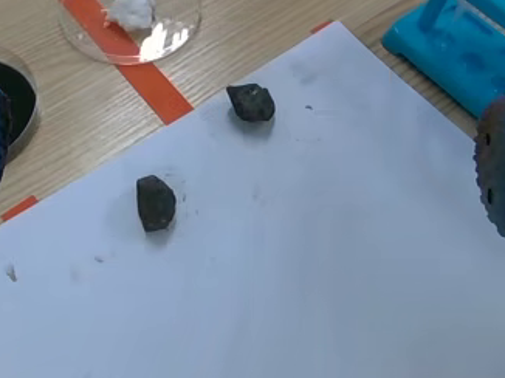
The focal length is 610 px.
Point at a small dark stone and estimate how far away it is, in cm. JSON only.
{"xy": [157, 200], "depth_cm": 29.9}
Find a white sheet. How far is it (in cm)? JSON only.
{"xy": [332, 312], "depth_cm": 28.8}
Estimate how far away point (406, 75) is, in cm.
37.0
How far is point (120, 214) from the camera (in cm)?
31.4
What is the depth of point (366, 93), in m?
0.361
